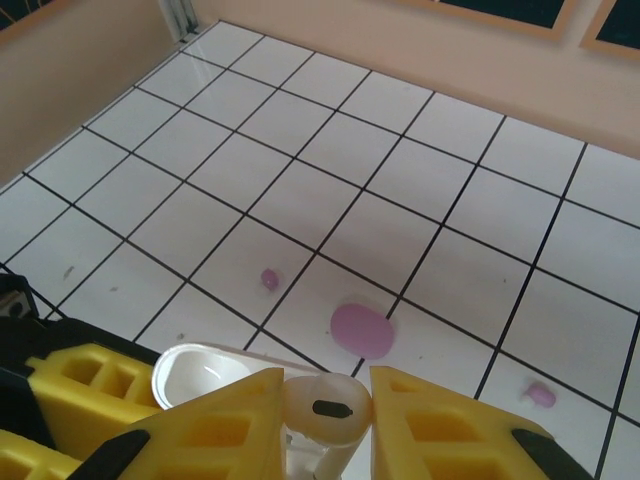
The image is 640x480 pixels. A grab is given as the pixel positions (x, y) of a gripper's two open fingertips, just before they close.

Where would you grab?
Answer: [[346, 363], [374, 307]]

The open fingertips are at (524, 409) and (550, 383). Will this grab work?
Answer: Yes

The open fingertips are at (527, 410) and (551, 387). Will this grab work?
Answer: Yes

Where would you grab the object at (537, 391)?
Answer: [[525, 413], [553, 384]]

